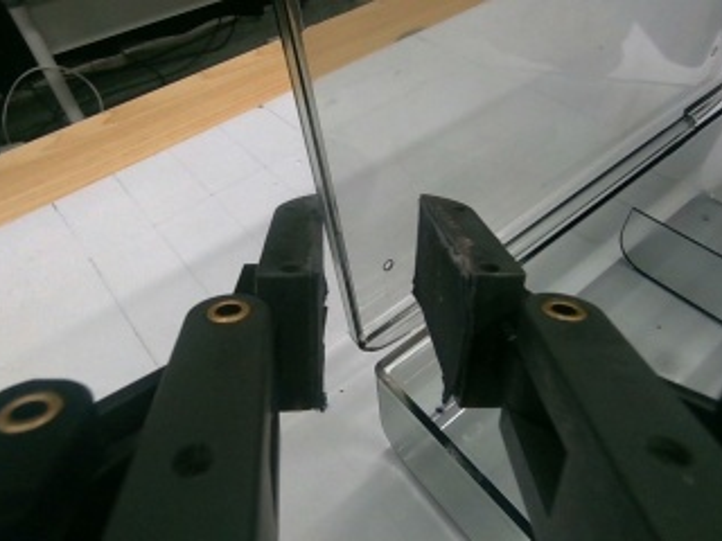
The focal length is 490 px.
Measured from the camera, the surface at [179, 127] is 301 millimetres away.
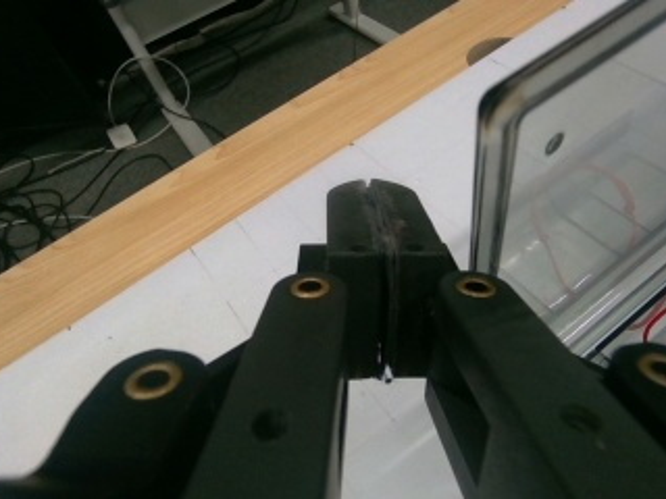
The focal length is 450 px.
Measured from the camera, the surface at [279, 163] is 327 millimetres away.
